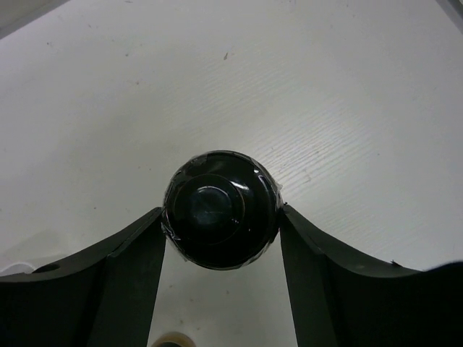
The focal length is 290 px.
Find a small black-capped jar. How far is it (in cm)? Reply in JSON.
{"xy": [222, 210], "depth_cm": 11.9}
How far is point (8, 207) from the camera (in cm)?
26.0
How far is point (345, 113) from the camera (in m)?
0.25
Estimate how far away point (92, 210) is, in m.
0.25
